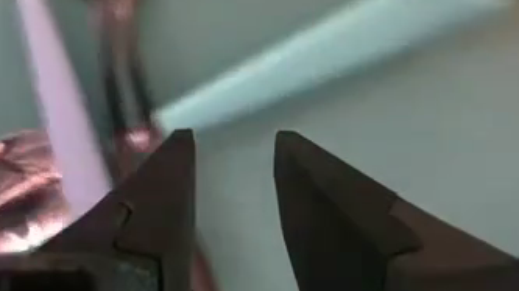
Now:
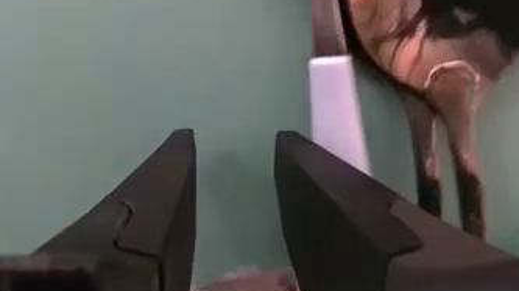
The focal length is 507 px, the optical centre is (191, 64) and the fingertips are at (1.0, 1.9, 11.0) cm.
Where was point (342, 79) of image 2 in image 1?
[43, 9]
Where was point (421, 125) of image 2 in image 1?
[104, 31]
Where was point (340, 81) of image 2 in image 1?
[42, 12]
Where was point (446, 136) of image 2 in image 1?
[121, 38]
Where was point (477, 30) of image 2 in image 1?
out of view
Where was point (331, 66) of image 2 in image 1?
out of view
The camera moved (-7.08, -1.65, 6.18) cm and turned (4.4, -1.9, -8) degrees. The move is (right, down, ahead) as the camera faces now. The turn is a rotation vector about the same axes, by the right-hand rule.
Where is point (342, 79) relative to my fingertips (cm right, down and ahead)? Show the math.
In image 1: (43, 9)
Lens distortion: small
With the camera's turn undone = (43, 9) rotated by (-4.4, 1.9, 8) degrees = (68, 30)
Disparity in x = 68 − 342 = -274 px
Pixels from centre = 68 − 191 = -123 px
Depth = (focal length × move right − pixels from centre × move ahead) ÷ disparity = (507 × (-7.08) − (-123) × 6.18) ÷ (-274) = (-3589.56 − (-760.14)) ÷ (-274) = -2829.42 ÷ (-274) = 10.3 cm
Right of the camera = (x − centre x) × depth ÷ focal length = (342 − 191) × 10.3 ÷ 507 = 3.1 cm
Down from the camera = (y − centre y) × depth ÷ focal length = (79 − 64) × 10.3 ÷ 507 = 0.3 cm
Offset = (right, down, depth) − fingertips = (3.1, 0.3, 10.3) − (1.0, 1.9, 11.0) = (2.1, -1.6, -0.7) cm
Would the fingertips close on that exact spot? maybe
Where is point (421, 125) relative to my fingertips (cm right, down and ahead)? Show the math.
In image 1: (104, 31)
Lens distortion: small
With the camera's turn undone = (104, 31) rotated by (-4.4, 1.9, 8) degrees = (124, 59)
Disparity in x = 124 − 421 = -297 px
Pixels from centre = 124 − 191 = -67 px
Depth = (focal length × move right − pixels from centre × move ahead) ÷ disparity = (507 × (-7.08) − (-67) × 6.18) ÷ (-297) = (-3589.56 − (-414.06)) ÷ (-297) = -3175.5 ÷ (-297) = 10.7 cm
Right of the camera = (x − centre x) × depth ÷ focal length = (421 − 191) × 10.7 ÷ 507 = 4.9 cm
Down from the camera = (y − centre y) × depth ÷ focal length = (125 − 64) × 10.7 ÷ 507 = 1.3 cm
Offset = (right, down, depth) − fingertips = (4.9, 1.3, 10.7) − (1.0, 1.9, 11.0) = (3.9, -0.6, -0.3) cm
Would the fingertips close on that exact spot? maybe
